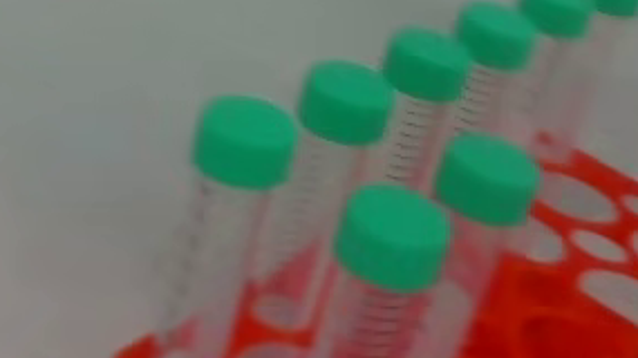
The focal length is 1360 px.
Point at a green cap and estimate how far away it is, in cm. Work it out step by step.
Location: (395, 236)
Edge pixels: (342, 223), (443, 252)
Size in pixels = √((443 − 342)² + (252 − 223)²) = 105 px
Real size ≈ 2.0 cm
Depth = focal length × real size / size in pixels = 1360 × 2.0 / 105 = 25.9 cm
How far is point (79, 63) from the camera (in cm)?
53.6
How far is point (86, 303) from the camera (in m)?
0.405
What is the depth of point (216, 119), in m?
0.280
